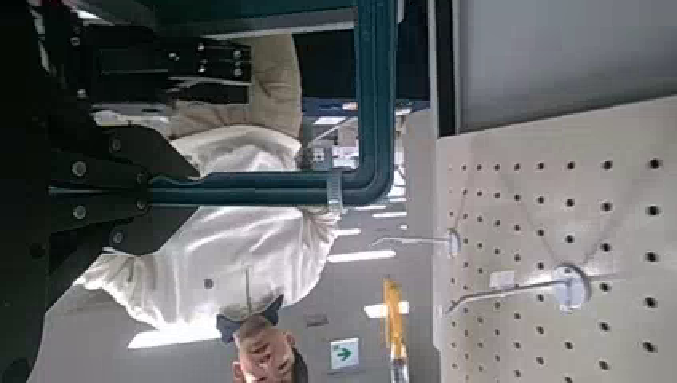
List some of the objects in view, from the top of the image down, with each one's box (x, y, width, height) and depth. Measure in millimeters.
- beige pegboard: [437, 97, 240, 286]; 244 mm
- white metal hook: [370, 228, 91, 29]; 436 mm
- white metal hook: [445, 263, 146, 53]; 265 mm
- green exit sign: [331, 338, 28, 32]; 3044 mm

